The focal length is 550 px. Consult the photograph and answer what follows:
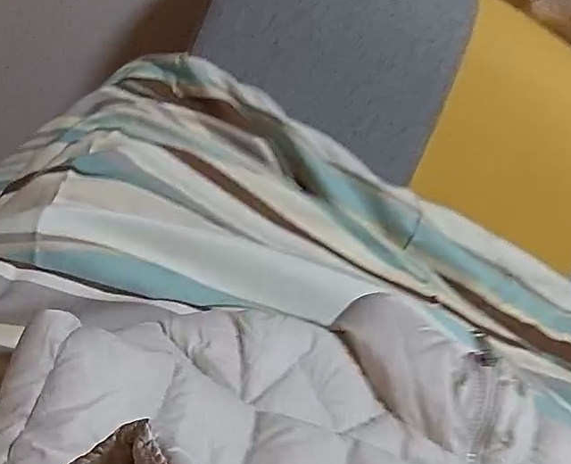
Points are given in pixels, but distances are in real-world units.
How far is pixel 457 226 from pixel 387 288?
39.2 cm

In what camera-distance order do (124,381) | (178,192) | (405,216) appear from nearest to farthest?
(124,381) < (178,192) < (405,216)

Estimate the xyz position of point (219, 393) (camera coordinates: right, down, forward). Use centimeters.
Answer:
(-2.9, 7.0, 23.3)

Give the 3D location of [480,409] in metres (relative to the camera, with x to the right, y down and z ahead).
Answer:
(0.121, 0.102, 0.313)

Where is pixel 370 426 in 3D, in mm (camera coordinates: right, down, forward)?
(49, 106, 293)

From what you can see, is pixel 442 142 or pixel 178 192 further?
pixel 442 142

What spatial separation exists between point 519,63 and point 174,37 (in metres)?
0.643

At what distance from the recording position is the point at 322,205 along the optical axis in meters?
0.651

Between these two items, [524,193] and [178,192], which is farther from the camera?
[524,193]

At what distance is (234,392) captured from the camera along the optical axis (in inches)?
10.41

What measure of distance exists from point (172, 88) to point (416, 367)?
544 mm

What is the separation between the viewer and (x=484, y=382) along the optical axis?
1.067ft

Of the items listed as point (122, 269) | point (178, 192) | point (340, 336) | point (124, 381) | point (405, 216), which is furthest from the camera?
point (405, 216)

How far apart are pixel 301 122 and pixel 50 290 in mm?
565

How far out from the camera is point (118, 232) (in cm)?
41.8

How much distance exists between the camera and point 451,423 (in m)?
0.304

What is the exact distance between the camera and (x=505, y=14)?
842 mm

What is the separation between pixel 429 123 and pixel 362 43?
0.520ft

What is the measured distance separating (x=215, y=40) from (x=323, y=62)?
157 mm

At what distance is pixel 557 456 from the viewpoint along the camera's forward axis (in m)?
0.350

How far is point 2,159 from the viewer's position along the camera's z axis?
3.847 ft

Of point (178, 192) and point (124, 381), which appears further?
point (178, 192)

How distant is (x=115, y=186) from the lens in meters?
0.473
